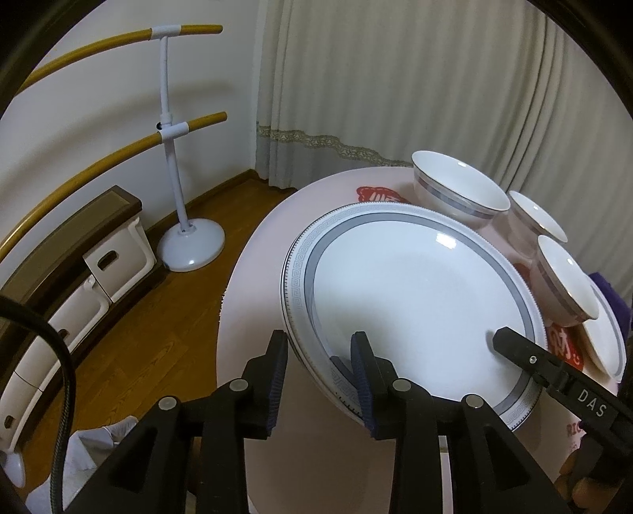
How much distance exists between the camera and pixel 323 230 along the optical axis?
0.172 metres

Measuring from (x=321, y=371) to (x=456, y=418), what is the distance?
6.1 cm

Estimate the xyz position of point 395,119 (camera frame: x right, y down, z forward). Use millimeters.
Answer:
(385, -765, 1013)

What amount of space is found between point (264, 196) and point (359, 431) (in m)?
1.666

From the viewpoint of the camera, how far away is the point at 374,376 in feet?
0.271

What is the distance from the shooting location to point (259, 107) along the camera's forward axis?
134.6cm

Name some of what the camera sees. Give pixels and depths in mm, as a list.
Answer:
- large plate (415, 300): 172 mm
- wooden floor (158, 336): 902 mm
- pale curtain (395, 79): 864 mm
- white stand (169, 150): 880 mm
- round table (253, 316): 165 mm

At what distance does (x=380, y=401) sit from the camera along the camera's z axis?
0.239 feet

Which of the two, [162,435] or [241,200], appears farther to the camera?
[241,200]

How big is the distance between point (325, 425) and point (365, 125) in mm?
1341

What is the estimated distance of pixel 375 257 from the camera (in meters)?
0.185

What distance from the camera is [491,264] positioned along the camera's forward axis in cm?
17.6

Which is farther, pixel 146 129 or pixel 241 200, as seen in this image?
pixel 241 200

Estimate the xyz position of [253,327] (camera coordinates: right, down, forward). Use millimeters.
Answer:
(-41, 33, 160)

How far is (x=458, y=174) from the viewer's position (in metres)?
0.285

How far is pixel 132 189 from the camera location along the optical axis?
1.006m

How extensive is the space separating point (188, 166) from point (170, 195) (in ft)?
0.695

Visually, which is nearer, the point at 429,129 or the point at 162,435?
the point at 162,435
